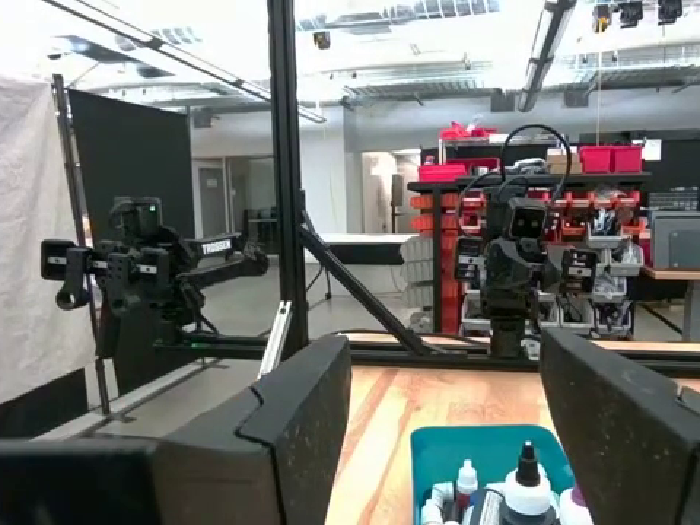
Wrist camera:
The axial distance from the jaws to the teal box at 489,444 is 28.7 cm.
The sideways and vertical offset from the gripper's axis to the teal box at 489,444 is 7.6 cm right and 28.4 cm down.
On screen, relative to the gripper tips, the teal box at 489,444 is lower.
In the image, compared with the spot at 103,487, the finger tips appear higher.
